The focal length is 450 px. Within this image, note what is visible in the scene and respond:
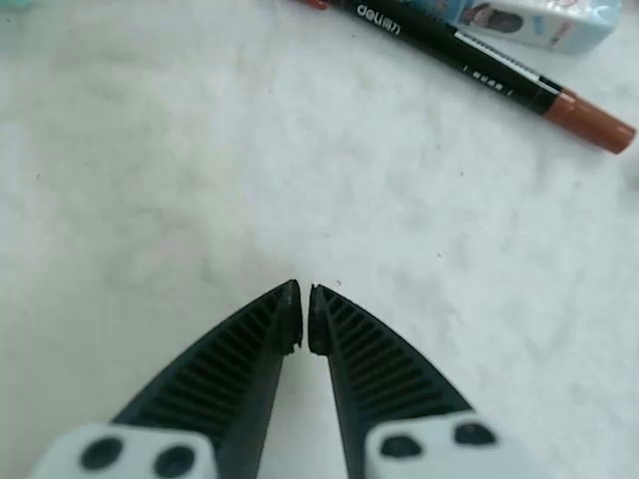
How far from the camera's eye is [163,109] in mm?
173

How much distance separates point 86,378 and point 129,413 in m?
0.081

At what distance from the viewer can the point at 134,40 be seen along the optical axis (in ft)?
0.582

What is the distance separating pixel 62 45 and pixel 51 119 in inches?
1.22

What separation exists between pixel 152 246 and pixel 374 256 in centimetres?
8.1

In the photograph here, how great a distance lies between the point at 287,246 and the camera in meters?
0.163

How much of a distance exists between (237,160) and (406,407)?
0.374 ft

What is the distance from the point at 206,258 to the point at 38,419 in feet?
0.252

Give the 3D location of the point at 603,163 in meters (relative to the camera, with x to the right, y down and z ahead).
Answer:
(0.105, -0.030, 0.174)

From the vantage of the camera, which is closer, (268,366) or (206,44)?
(268,366)

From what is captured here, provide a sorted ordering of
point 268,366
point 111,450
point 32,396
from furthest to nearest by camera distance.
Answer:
point 32,396 > point 268,366 > point 111,450

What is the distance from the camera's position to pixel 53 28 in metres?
0.177

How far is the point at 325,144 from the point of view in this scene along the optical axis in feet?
0.555

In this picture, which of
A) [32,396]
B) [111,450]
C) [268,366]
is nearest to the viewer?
[111,450]

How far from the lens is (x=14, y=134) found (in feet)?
0.557

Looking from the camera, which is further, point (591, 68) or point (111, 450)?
point (591, 68)

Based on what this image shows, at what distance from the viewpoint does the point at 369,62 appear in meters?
0.178

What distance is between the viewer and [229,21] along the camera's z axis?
7.07 inches

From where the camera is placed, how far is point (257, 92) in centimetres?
17.5

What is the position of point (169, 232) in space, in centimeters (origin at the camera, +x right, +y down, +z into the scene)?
(-5.9, -0.3, 16.5)

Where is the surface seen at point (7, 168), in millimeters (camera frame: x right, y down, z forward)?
(-120, -27, 168)

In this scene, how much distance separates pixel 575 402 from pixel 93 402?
0.165m

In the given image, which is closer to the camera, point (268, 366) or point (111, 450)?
point (111, 450)
